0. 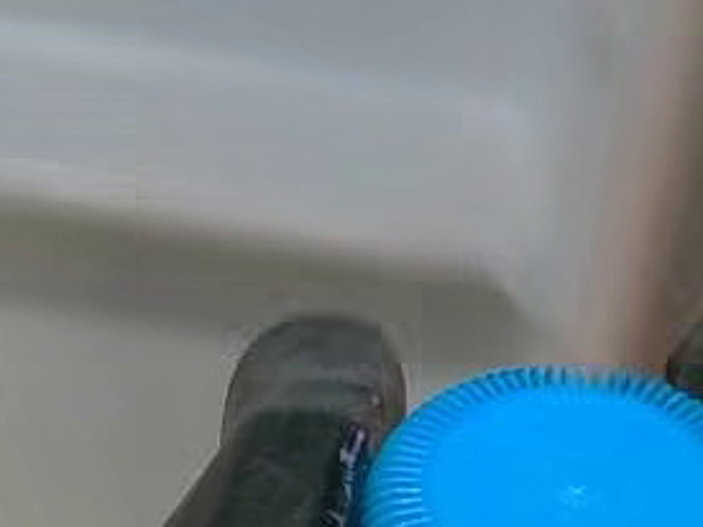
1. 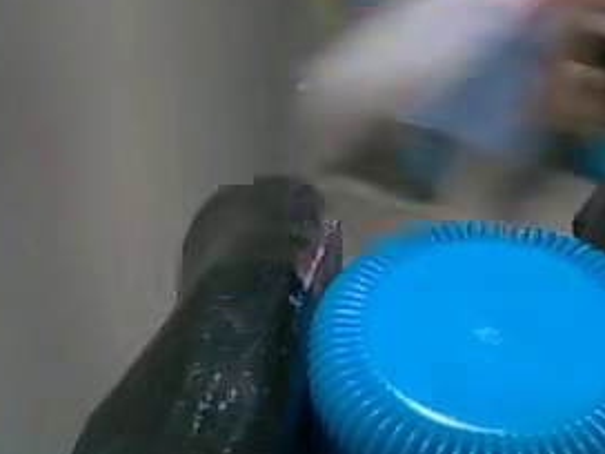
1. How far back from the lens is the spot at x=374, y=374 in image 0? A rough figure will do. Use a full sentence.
The range from the camera to the spot at x=374, y=374 in image 0 is 8 centimeters.
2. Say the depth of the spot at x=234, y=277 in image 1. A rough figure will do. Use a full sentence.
The z-distance from the camera to the spot at x=234, y=277 in image 1 is 7 centimeters.
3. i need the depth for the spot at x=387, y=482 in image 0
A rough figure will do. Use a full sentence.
The range from the camera to the spot at x=387, y=482 in image 0 is 7 centimeters.
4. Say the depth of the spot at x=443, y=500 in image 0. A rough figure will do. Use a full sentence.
The distance from the camera to the spot at x=443, y=500 in image 0 is 7 centimeters.
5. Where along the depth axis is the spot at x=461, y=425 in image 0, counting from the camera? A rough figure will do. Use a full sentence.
Relative to the camera, the spot at x=461, y=425 in image 0 sits at a depth of 7 centimeters.
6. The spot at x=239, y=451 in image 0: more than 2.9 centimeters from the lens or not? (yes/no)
Yes
